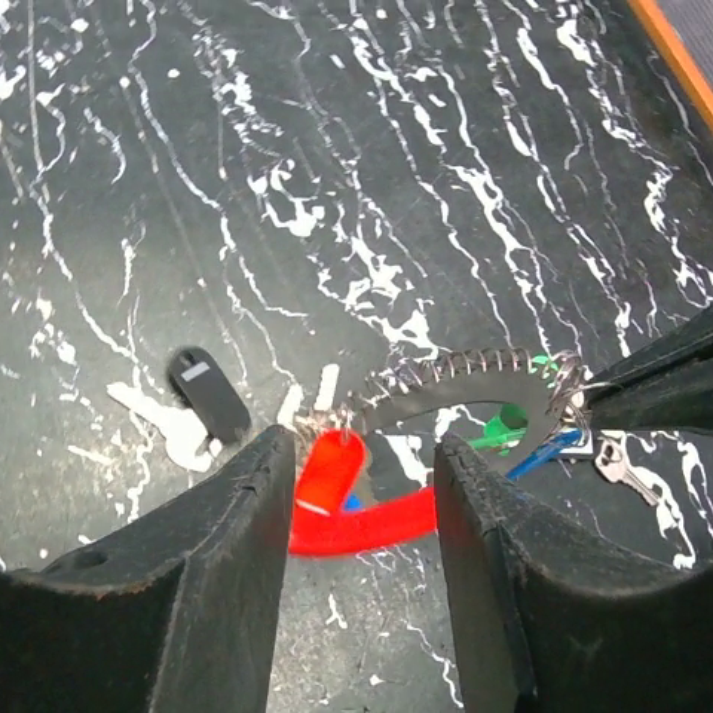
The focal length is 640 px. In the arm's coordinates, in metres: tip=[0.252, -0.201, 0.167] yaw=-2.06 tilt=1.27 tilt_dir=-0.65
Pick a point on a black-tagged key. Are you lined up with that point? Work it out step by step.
Black-tagged key: pixel (201, 382)
Spot straight below the gripper: (211, 513)
Error right in the image ≈ -0.010 m
Error up in the image ≈ 0.057 m
Image right, in the arm's axes = (cos(yaw), sin(yaw)) = (cos(-2.06), sin(-2.06)) = (-0.470, -0.883)
Image up, in the arm's axes = (-sin(yaw), cos(yaw)) = (0.883, -0.470)
Move = error right × image right + error up × image up = -0.010 × (-0.470, -0.883) + 0.057 × (0.883, -0.470) = (0.055, -0.018) m
Goal = tip + move = (0.252, -0.201) + (0.055, -0.018) = (0.307, -0.219) m
Distance to move = √(0.055² + (-0.018)²) = 0.058 m
Lined up (within 0.02 m)? 0.058 ≥ 0.02, so no
